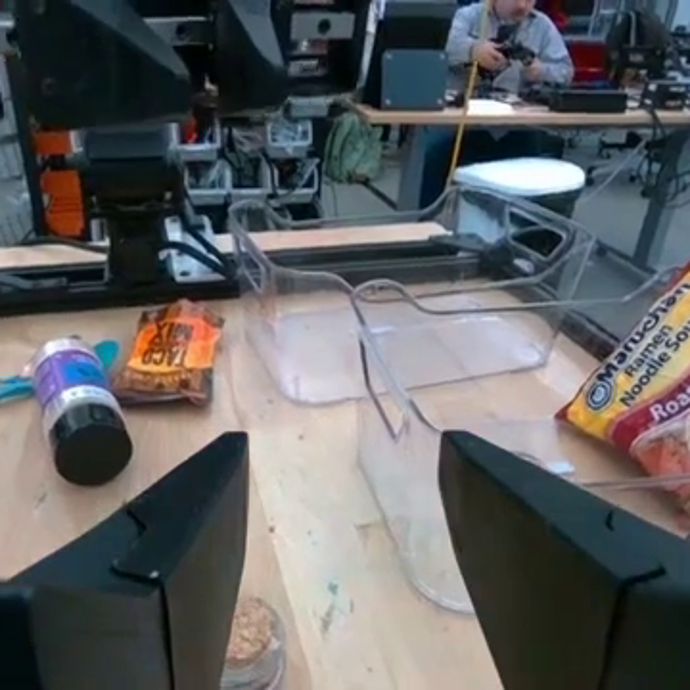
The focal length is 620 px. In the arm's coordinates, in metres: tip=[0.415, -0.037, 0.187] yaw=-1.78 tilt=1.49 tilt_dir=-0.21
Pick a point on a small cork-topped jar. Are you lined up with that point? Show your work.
Small cork-topped jar: pixel (255, 639)
Where the gripper would land if it went straight down: below the picture
Offset right in the picture ≈ -0.022 m
Offset up in the picture ≈ 0.063 m
Picture right, in the arm's axes = (cos(yaw), sin(yaw)) = (cos(-1.78), sin(-1.78)) = (-0.208, -0.978)
Picture up, in the arm's axes = (-sin(yaw), cos(yaw)) = (0.978, -0.208)
Move = offset right × picture right + offset up × picture up = -0.022 × (-0.208, -0.978) + 0.063 × (0.978, -0.208) = (0.066, 0.008) m
Goal = tip + move = (0.415, -0.037) + (0.066, 0.008) = (0.481, -0.029) m
Distance to move = √(0.066² + 0.008²) = 0.066 m
Lined up (within 0.02 m)? 0.066 ≥ 0.02, so no
